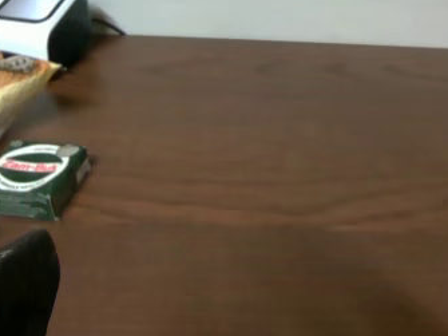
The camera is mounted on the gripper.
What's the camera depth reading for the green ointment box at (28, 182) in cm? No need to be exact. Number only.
32
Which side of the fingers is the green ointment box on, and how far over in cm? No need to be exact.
left by 18
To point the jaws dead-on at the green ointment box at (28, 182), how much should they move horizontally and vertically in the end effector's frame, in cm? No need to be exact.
left by 18, then down by 11
